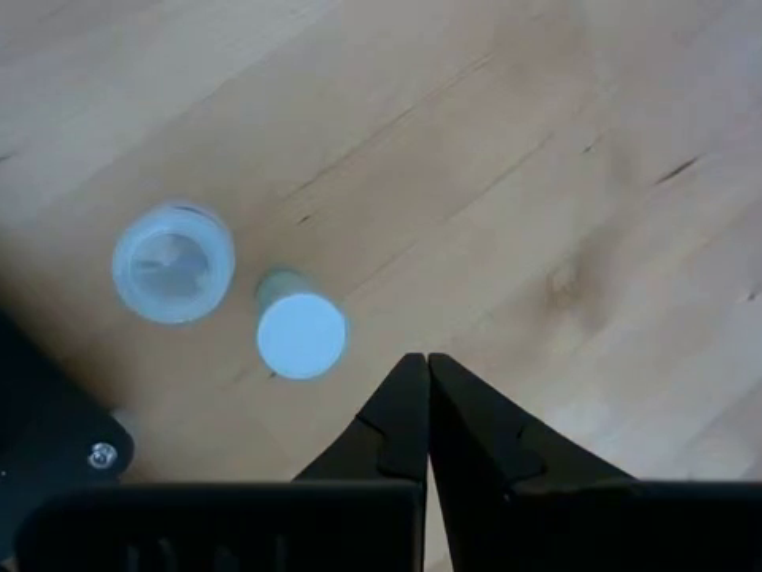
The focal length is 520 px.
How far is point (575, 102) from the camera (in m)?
0.23
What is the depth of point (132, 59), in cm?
18.2
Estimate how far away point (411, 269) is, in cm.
22.5
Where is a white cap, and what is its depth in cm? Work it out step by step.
Position in the image: (300, 326)
Endpoints: (257, 336), (346, 336)
Size in pixels = 346 - 257 = 89 px
Physical size ≈ 2.6 cm
Distance = focal length · physical size / size in pixels = 520 · 2.6 / 89 = 15.2 cm
